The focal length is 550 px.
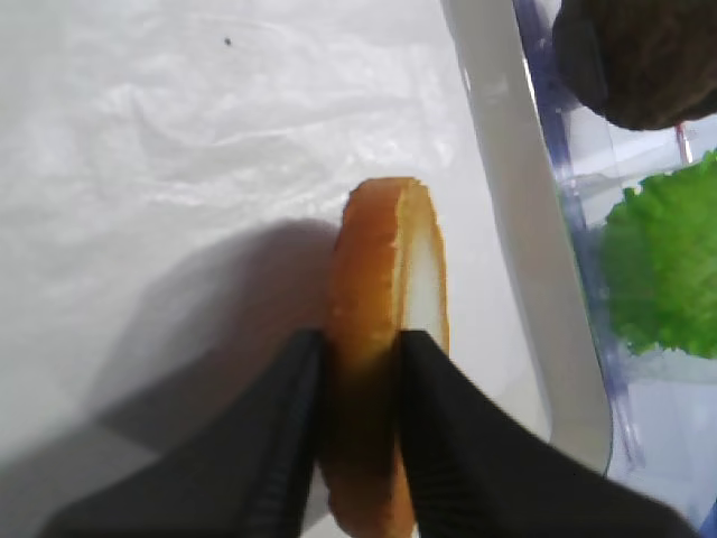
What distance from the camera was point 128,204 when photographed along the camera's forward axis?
146 millimetres

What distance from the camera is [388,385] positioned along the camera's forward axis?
0.356 feet

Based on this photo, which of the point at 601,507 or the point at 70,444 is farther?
the point at 70,444

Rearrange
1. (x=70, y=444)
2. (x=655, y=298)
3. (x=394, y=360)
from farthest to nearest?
1. (x=655, y=298)
2. (x=70, y=444)
3. (x=394, y=360)

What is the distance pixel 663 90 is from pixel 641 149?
4.64 inches

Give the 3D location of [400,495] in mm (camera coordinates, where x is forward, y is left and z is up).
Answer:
(115, -8, -52)

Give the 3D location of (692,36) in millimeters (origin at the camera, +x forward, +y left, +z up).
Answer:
(220, -133, 82)

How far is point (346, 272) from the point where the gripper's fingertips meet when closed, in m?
0.022

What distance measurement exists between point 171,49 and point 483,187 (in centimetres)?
13.9

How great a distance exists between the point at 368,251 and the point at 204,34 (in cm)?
9.2

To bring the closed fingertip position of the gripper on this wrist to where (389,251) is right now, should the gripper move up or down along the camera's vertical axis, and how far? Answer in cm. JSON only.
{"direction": "up", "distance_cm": 2.6}

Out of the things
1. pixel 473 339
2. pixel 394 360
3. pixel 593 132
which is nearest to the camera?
pixel 394 360

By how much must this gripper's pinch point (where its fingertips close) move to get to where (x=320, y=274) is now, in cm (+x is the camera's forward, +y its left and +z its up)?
(6.1, 1.4, 1.8)

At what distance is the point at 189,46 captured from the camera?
160 mm

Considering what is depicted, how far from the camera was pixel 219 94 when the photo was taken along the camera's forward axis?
0.164 metres

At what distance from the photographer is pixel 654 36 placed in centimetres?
23.4

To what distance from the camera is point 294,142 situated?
180mm

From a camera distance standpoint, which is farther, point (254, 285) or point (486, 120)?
point (486, 120)

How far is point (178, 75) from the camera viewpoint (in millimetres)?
157

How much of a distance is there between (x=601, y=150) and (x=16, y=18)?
279 millimetres

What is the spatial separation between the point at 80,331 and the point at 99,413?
0.021 meters

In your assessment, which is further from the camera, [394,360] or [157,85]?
[157,85]

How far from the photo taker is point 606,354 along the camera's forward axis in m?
0.298

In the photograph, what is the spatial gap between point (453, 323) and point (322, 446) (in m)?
0.119

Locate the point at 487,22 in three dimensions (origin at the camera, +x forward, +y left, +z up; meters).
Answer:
(0.233, -0.054, 0.093)

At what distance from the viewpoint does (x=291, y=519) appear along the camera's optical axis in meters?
0.083

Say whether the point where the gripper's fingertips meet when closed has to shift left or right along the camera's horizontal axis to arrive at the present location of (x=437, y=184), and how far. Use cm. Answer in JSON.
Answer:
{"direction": "right", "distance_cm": 3.0}
